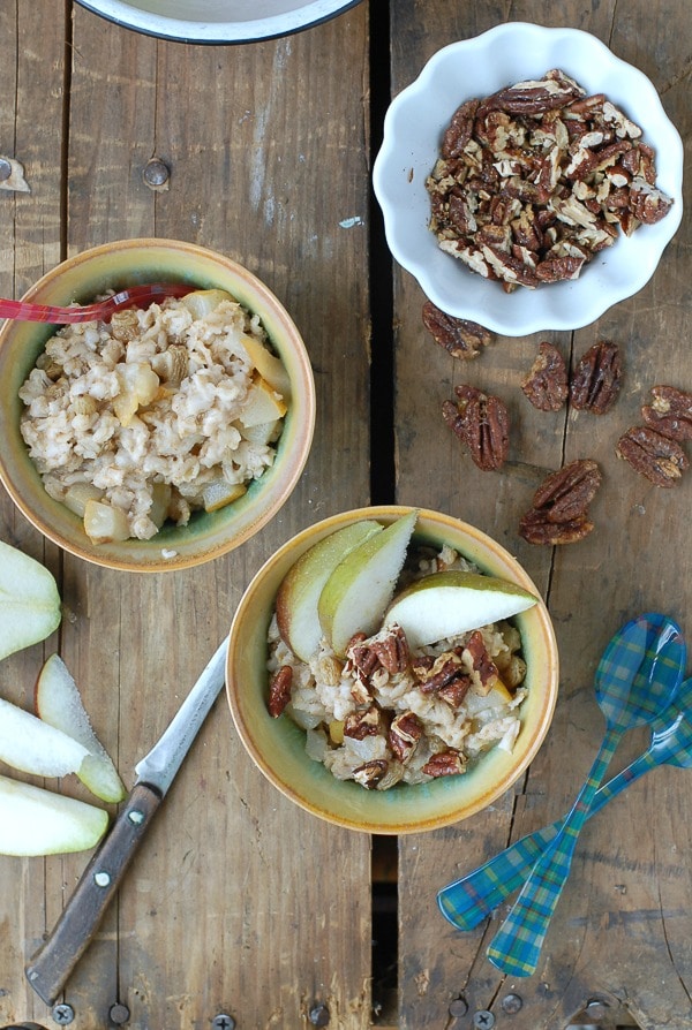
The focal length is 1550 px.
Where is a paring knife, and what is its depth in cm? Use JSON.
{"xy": [122, 838], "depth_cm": 70.0}
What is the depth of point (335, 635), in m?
0.632
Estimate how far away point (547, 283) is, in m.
0.664
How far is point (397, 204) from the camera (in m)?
0.653
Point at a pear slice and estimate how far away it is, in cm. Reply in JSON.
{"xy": [365, 584], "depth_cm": 62.7}
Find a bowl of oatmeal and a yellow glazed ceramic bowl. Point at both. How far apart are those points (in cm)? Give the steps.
Bowl of oatmeal: at (399, 699), depth ≈ 63.1 cm
Yellow glazed ceramic bowl: at (291, 739), depth ≈ 65.6 cm
Offset in the image plane ≈ 4.9 cm
Depth offset = 65.6 - 63.1 = 2.5 cm
Straight-line distance = √(offset in the image plane² + depth offset²) = √(4.9² + 2.5²) = 5.5 cm
